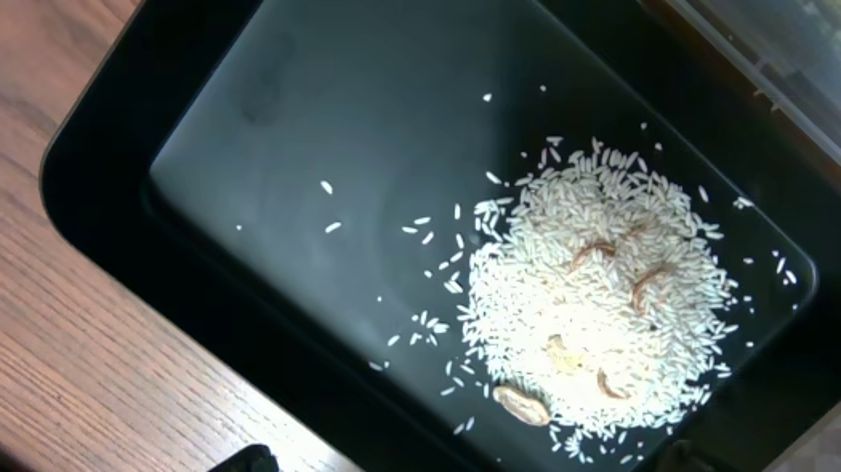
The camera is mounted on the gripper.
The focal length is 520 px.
If the photo were flipped horizontally, which side would the rice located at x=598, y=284 be on, right or left?
Answer:
Left
Dragging the rice to the right in the image: toward the centre or away from the centre?
Answer:
Away from the centre
